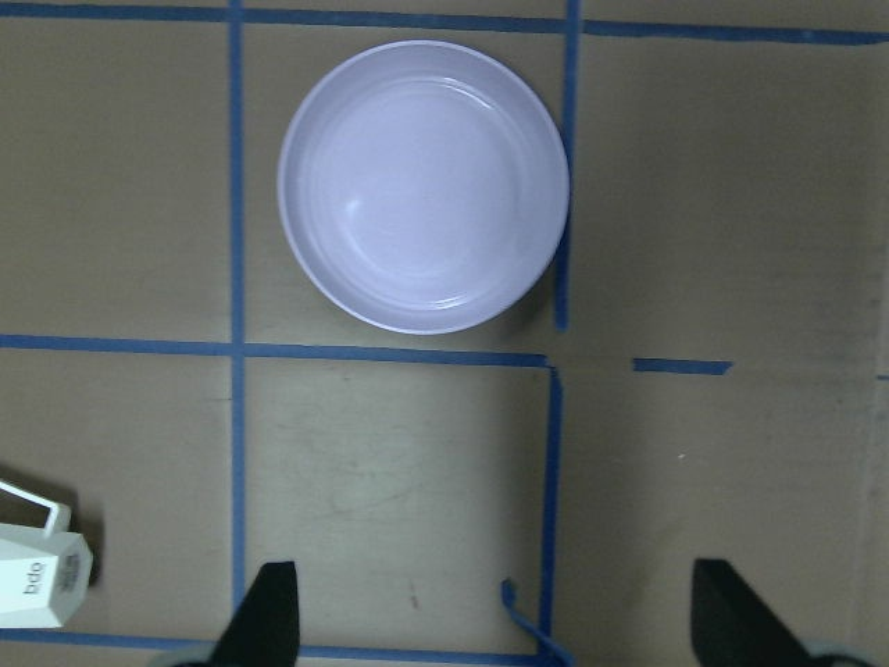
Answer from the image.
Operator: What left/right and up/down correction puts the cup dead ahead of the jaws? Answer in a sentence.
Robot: Depth aside, aligning with the cup needs a move of 0.297 m to the left and 0.140 m down.
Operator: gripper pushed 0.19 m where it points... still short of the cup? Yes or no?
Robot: Yes
